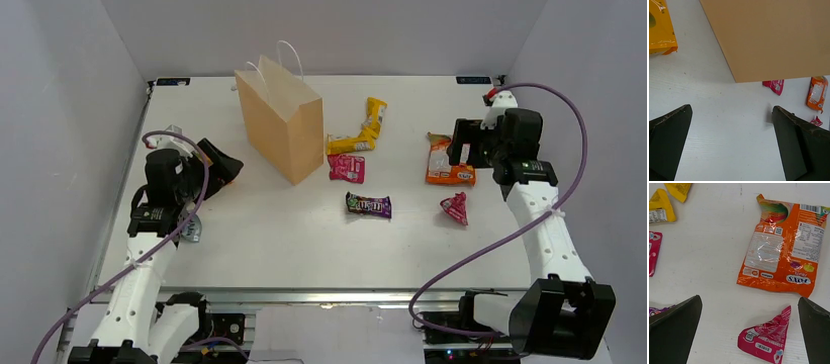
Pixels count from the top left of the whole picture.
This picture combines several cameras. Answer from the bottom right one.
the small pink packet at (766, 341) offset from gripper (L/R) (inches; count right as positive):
0.9
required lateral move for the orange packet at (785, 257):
right
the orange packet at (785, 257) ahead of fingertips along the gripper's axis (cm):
14.2
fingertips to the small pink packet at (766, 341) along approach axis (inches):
1.3
